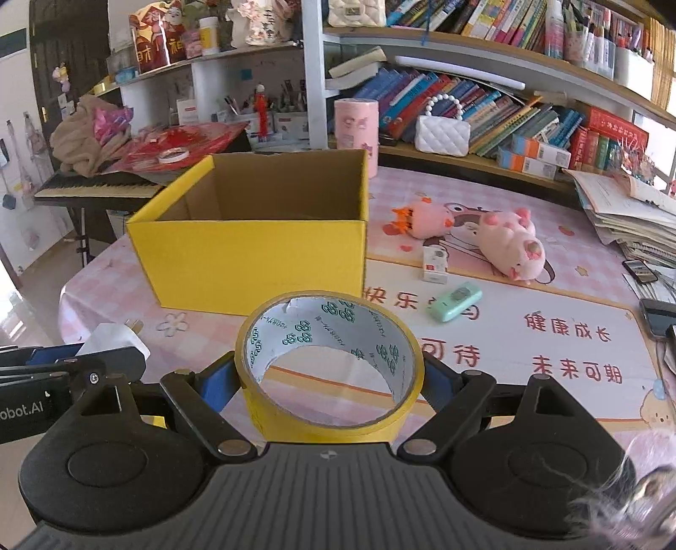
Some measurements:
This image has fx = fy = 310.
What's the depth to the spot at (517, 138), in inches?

~22 in.

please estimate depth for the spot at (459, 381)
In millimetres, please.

~93 mm.

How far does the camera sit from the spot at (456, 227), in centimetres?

~47 cm.

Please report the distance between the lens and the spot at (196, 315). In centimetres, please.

~33 cm.

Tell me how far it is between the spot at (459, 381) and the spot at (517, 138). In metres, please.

~0.71 m.

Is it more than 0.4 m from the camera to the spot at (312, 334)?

No.

